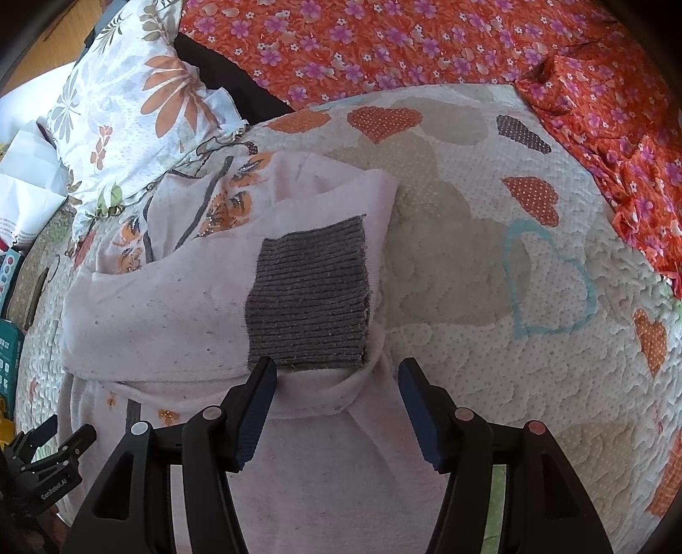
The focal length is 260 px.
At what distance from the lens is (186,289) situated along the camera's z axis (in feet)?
0.514

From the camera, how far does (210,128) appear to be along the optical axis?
301mm

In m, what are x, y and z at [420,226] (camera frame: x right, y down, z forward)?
(0.060, -0.048, 0.179)

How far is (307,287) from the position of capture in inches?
5.56

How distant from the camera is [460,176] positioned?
191 mm

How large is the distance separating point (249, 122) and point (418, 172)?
1.019 ft

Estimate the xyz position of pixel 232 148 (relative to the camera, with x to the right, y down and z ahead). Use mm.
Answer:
(-139, -192, 290)

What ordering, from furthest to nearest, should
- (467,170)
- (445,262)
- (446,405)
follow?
(467,170)
(445,262)
(446,405)

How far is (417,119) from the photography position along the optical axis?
23.6 cm

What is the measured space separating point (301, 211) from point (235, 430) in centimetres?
13.7

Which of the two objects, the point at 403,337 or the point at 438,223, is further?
the point at 438,223

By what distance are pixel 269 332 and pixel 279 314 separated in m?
0.011

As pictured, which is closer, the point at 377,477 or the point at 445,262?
the point at 377,477

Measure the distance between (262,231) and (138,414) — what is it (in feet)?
0.553

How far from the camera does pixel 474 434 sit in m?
0.062

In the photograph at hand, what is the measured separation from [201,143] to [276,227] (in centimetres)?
27.5

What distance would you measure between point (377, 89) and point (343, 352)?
16.31 inches

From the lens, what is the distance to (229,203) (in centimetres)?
20.9

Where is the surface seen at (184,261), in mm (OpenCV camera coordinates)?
(-110, -23, 166)

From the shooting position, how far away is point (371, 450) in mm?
115

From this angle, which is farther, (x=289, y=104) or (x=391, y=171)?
(x=289, y=104)

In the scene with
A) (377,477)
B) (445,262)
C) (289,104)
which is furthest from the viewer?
(289,104)

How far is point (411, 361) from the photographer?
0.110 m
